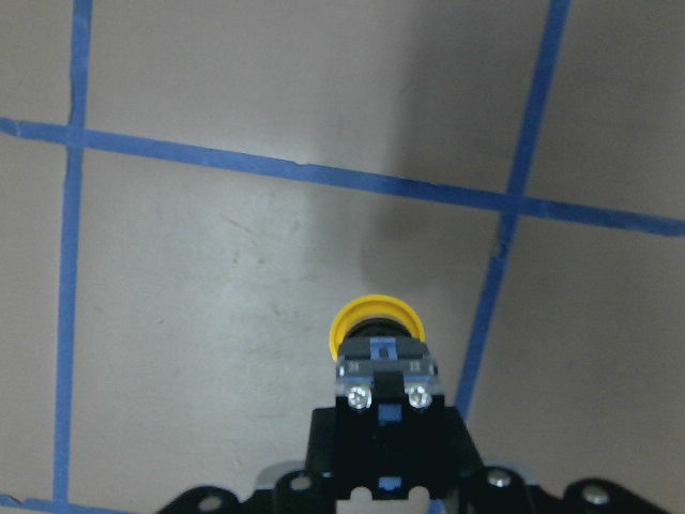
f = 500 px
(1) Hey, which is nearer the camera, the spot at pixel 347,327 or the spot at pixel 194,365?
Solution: the spot at pixel 347,327
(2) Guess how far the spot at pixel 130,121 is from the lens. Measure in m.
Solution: roughly 0.267 m
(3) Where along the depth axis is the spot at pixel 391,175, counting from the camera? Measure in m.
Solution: roughly 0.272 m
